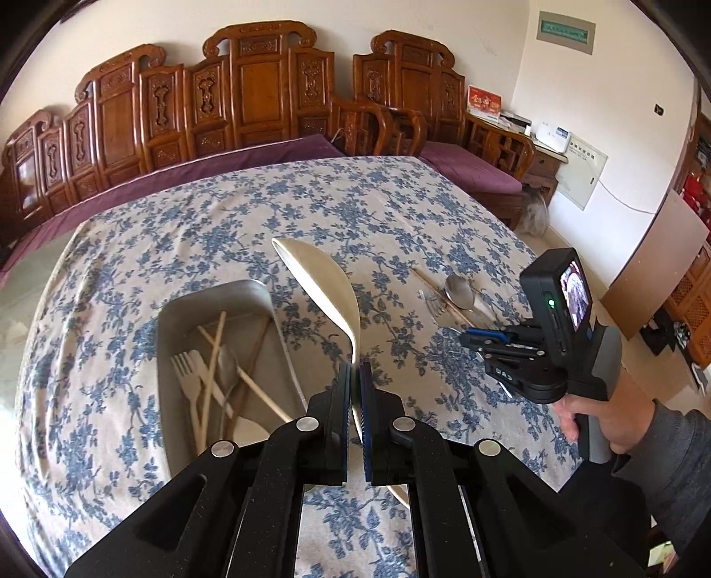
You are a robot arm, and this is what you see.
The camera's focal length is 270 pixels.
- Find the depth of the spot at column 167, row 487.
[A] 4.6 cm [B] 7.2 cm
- [A] 4.6 cm
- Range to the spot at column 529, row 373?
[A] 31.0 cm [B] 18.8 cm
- [B] 18.8 cm
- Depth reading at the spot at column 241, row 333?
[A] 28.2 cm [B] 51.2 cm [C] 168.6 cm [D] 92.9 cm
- [A] 28.2 cm
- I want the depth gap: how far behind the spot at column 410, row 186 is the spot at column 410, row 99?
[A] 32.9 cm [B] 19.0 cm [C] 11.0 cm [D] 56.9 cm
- [D] 56.9 cm
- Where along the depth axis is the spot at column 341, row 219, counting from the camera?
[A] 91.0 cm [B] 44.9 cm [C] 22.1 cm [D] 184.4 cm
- [B] 44.9 cm
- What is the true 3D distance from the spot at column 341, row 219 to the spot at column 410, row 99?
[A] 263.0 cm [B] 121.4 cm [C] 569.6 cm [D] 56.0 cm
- [B] 121.4 cm
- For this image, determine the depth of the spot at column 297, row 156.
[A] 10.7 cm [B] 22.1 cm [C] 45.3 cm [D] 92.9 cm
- [D] 92.9 cm
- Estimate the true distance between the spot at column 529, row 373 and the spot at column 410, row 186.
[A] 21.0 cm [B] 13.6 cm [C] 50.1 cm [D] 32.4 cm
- [C] 50.1 cm
